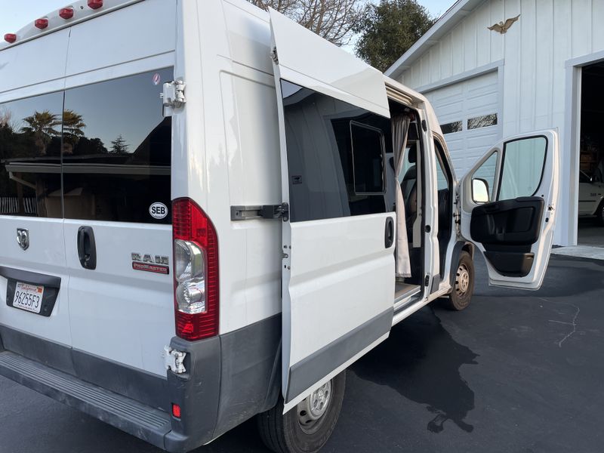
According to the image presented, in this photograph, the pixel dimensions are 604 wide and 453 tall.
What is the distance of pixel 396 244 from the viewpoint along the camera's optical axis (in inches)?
171

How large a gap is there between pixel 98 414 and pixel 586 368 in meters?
3.91

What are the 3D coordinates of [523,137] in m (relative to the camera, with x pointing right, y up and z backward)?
(2.28, 0.91, -4.58)

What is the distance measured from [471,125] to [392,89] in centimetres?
799

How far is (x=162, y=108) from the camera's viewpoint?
202 centimetres

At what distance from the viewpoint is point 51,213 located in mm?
2545

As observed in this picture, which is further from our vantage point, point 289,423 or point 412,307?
point 412,307

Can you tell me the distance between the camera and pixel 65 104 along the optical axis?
8.07ft

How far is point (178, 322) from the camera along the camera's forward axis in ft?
6.51

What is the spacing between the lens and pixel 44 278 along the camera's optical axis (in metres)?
2.60

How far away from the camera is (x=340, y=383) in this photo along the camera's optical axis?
2973mm

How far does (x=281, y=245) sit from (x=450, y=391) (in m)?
2.12

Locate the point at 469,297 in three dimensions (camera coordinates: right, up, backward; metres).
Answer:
(2.11, -0.89, -5.61)

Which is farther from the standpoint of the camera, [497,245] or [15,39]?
[497,245]

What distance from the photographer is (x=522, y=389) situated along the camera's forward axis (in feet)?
11.7

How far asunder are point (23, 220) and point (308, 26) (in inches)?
608

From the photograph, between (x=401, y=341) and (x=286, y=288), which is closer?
(x=286, y=288)

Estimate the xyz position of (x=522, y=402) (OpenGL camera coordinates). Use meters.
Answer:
(1.66, -1.33, -3.35)

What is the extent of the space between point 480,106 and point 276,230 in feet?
32.3

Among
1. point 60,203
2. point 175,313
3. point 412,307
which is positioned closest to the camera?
point 175,313

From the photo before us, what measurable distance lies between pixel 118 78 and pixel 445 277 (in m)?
3.83

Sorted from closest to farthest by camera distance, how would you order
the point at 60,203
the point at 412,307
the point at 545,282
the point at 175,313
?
the point at 175,313, the point at 60,203, the point at 412,307, the point at 545,282

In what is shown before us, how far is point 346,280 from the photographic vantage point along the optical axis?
9.02ft
